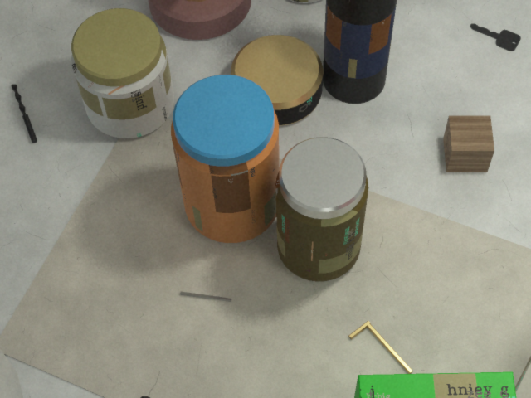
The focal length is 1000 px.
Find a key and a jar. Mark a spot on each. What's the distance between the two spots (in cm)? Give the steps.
Key: at (501, 37), depth ≈ 96.9 cm
Jar: at (226, 157), depth ≈ 74.7 cm
Difference across the image ≈ 28.6 cm
Depth difference = 96.9 - 74.7 = 22.2 cm
Distance = √(difference across the image² + depth difference²) = √(28.6² + 22.2²) = 36.2 cm
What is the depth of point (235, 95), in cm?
77.3
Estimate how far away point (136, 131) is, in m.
0.909
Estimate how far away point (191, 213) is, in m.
0.848
